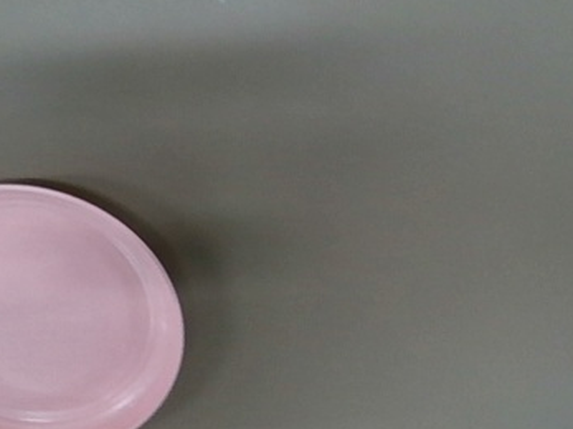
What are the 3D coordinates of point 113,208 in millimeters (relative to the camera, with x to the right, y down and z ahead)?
(-106, -4, 383)

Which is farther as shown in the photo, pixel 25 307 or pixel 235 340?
pixel 235 340

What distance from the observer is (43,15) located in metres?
0.34

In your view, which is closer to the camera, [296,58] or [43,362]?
[296,58]

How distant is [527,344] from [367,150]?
0.19 metres

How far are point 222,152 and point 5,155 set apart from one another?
127mm

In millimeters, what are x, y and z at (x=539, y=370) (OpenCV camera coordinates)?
(179, 112, 477)

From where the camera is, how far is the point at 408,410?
0.47m

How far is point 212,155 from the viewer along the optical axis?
38.0 centimetres

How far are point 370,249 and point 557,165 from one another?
12.3cm

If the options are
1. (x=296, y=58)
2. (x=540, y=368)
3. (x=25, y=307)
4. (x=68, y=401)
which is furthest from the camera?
(x=540, y=368)

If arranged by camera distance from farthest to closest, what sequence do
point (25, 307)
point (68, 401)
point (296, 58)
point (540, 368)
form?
point (540, 368) → point (68, 401) → point (25, 307) → point (296, 58)

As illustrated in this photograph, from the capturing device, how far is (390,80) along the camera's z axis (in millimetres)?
382

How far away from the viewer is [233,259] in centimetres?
40.8

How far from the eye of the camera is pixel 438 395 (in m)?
0.47

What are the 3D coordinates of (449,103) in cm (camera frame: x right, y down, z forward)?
(9.3, -6.4, 39.2)

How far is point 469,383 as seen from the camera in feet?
1.55

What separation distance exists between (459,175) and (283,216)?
0.11m

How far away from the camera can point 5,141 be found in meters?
0.36

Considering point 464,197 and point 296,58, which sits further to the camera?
point 464,197

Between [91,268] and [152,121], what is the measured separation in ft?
0.33

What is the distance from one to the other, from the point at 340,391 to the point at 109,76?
0.27m

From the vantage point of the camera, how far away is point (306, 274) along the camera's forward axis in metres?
0.42
